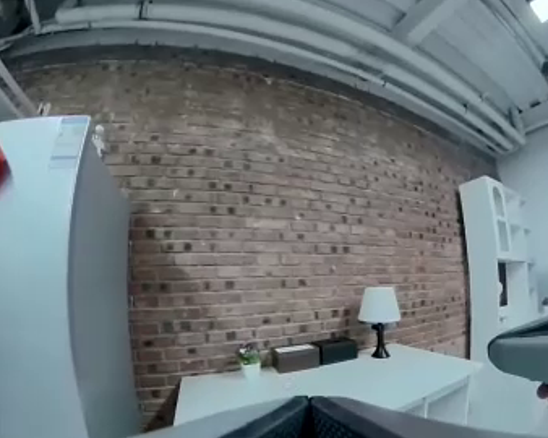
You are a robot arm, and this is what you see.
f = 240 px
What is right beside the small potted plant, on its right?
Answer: A brownish-grey box
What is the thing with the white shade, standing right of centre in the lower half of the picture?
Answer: It is a table lamp with a dark base.
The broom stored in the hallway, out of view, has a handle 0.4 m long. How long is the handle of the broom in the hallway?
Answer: The broom's handle is 0.4 m long.
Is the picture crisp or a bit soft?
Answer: A bit soft
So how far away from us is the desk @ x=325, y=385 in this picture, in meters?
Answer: 0.765 metres.
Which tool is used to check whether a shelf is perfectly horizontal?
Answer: A spirit level
